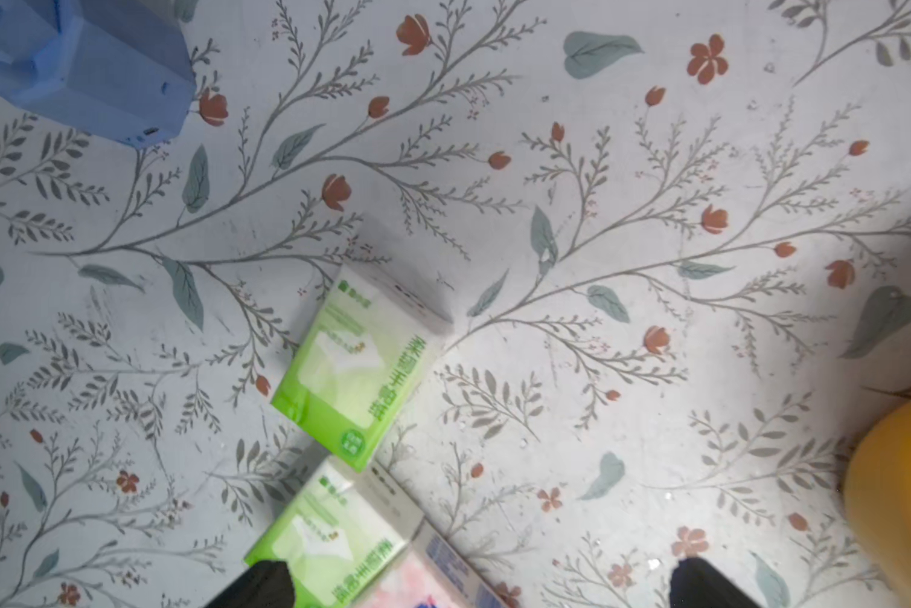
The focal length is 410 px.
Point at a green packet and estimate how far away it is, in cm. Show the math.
Pixel: (348, 522)
Opposite edges: (292, 500), (374, 577)
Size in pixels = √((374 − 292)² + (577 − 500)²) = 112 px
True size ≈ 5.1 cm
Depth = focal length × true size / size in pixels = 410 × 5.1 / 112 = 18.7 cm
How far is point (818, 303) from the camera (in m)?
0.174
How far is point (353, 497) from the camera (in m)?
0.187
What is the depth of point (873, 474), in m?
0.158
